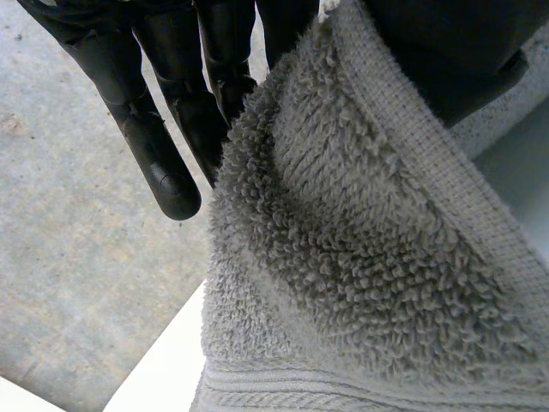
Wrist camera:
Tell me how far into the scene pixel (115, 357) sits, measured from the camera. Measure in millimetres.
590 millimetres.
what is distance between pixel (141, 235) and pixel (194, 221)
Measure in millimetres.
97 millimetres.
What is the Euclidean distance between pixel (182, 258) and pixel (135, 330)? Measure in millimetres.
151 millimetres.
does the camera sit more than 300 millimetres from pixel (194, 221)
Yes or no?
Yes.
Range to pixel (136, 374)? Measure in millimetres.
555 millimetres.
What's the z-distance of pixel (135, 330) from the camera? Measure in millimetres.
600 millimetres.
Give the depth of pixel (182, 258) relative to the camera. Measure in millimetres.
624 millimetres.
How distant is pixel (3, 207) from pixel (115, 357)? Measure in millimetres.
311 millimetres.
